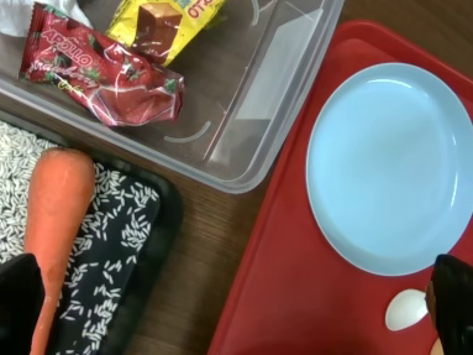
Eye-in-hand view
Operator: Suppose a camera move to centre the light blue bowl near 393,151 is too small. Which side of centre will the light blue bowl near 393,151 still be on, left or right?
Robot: right
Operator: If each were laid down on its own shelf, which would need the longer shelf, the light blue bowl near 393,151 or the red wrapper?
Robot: the light blue bowl
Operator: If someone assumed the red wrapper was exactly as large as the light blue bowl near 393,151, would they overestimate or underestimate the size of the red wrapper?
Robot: overestimate
